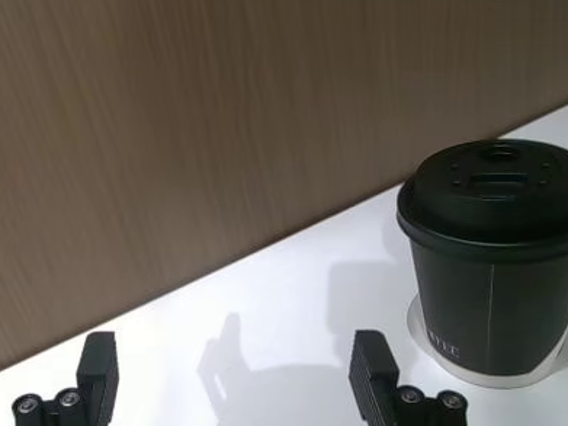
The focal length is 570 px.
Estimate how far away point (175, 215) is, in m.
0.400
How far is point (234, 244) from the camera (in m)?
0.433
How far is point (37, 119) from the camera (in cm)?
33.2
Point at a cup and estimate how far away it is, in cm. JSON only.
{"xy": [500, 260], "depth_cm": 23.1}
